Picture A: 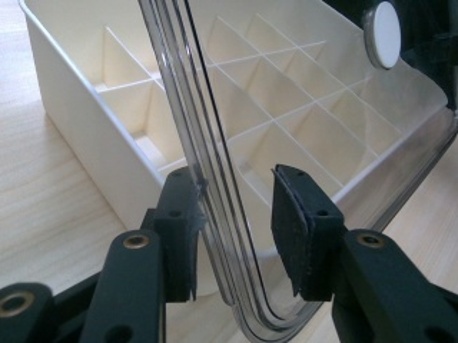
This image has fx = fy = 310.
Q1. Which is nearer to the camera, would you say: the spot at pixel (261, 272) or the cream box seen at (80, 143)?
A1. the spot at pixel (261, 272)

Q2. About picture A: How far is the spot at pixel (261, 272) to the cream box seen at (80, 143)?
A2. around 13.1 centimeters

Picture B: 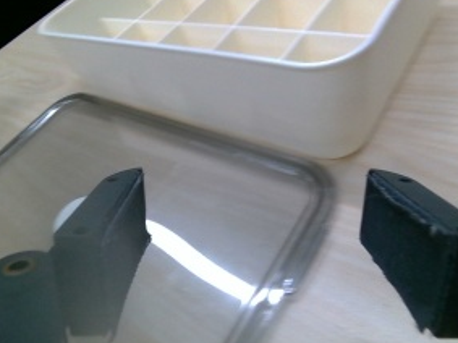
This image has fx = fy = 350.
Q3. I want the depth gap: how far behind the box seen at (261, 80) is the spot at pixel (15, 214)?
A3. around 9.2 centimeters

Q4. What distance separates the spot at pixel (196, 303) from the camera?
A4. around 18.4 centimeters

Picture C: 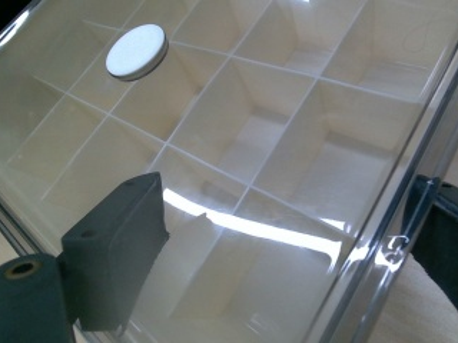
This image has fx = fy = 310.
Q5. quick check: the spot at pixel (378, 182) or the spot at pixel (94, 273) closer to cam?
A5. the spot at pixel (94, 273)

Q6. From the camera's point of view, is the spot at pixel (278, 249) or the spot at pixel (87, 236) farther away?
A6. the spot at pixel (278, 249)

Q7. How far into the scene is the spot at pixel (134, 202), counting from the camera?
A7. around 8.0 centimeters

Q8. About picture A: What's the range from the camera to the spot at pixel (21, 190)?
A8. around 17.1 centimeters

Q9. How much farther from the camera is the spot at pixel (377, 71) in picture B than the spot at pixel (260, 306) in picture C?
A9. 2.4 centimeters

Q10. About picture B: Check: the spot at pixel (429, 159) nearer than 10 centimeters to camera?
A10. no

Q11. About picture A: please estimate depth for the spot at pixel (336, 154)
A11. around 25.2 centimeters

